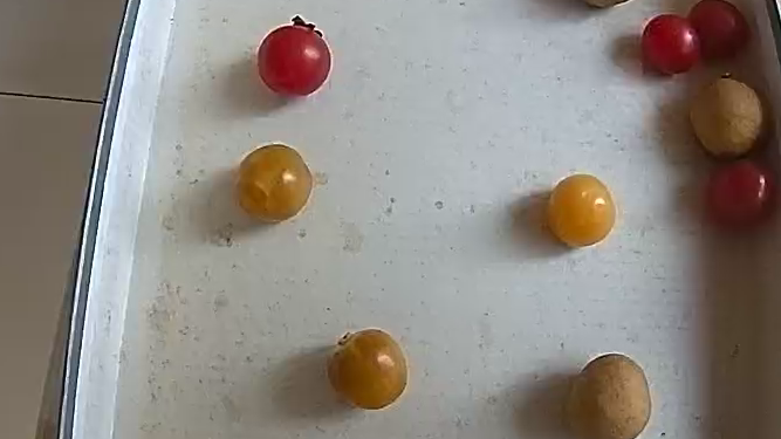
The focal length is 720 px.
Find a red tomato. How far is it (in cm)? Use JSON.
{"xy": [293, 59], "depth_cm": 21.7}
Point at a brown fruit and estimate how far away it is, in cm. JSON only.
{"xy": [611, 402], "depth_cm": 17.8}
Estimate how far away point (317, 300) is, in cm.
21.6
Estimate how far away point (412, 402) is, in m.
0.205
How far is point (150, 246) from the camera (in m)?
0.228
